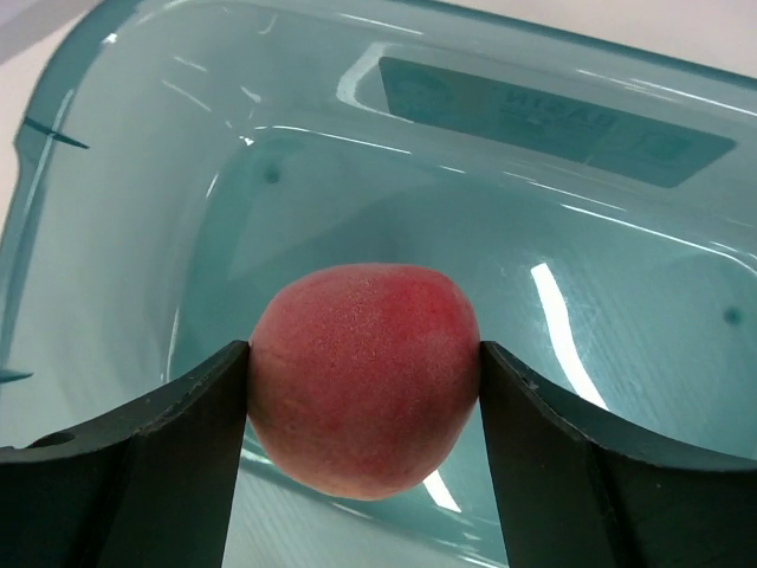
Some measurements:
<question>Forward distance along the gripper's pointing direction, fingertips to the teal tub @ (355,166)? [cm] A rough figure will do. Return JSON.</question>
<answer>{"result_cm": 12}</answer>
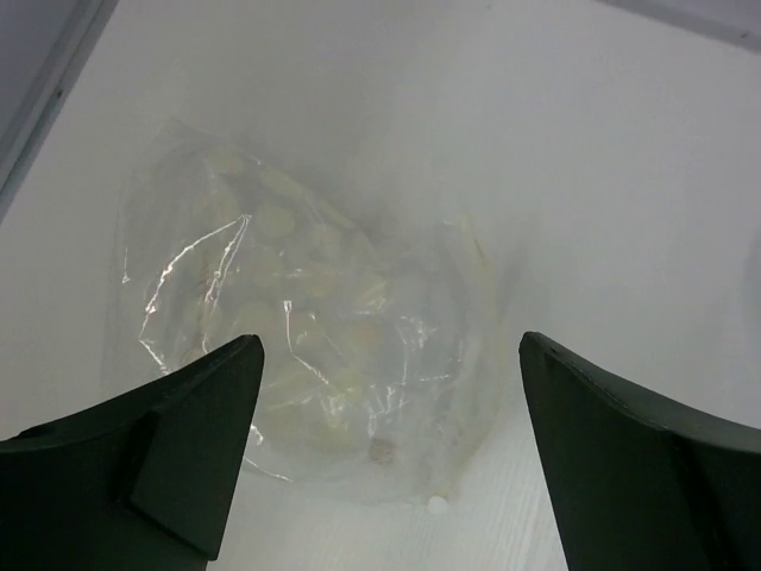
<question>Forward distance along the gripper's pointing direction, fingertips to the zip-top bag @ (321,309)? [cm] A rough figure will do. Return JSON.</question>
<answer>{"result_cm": 15}</answer>
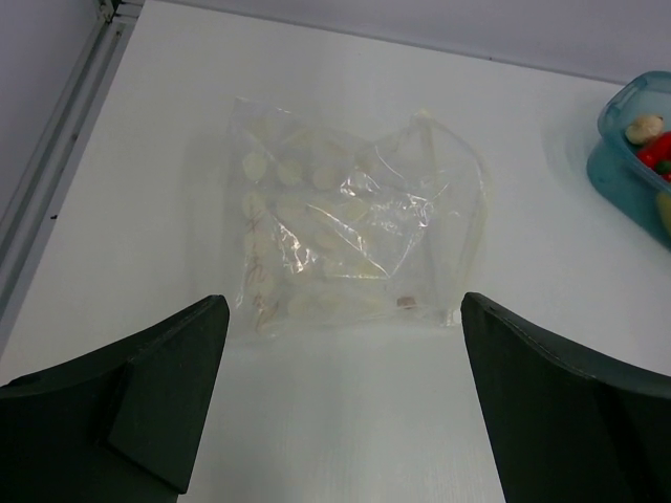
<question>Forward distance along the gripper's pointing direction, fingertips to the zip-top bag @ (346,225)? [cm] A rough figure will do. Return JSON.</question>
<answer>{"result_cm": 25}</answer>
